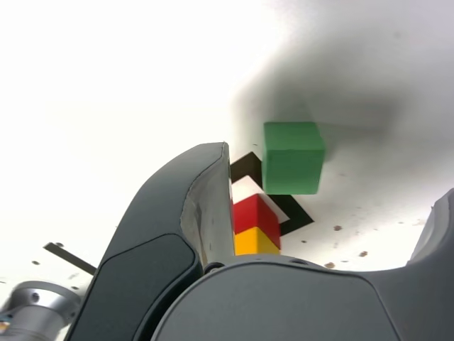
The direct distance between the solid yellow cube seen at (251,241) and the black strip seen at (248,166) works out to 6.4 cm.
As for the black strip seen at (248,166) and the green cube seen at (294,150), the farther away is the black strip.
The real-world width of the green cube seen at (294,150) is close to 4.1 cm.
